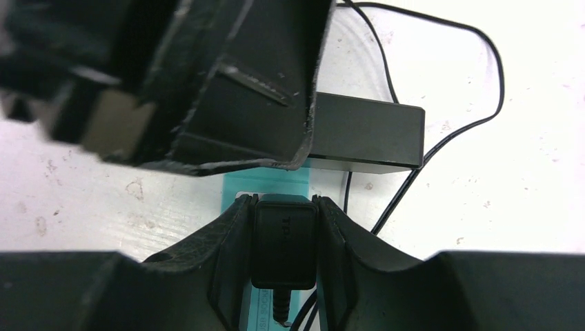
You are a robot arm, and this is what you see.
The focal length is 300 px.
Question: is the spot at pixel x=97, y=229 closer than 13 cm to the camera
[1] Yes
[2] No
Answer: [2]

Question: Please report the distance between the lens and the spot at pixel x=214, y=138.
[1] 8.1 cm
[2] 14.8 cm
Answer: [1]

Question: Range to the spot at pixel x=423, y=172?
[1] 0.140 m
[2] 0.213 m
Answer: [2]

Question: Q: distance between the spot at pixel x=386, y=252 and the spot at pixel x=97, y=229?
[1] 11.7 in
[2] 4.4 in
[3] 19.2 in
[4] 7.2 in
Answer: [4]

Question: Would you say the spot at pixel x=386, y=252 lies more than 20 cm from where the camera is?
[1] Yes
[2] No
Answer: [2]

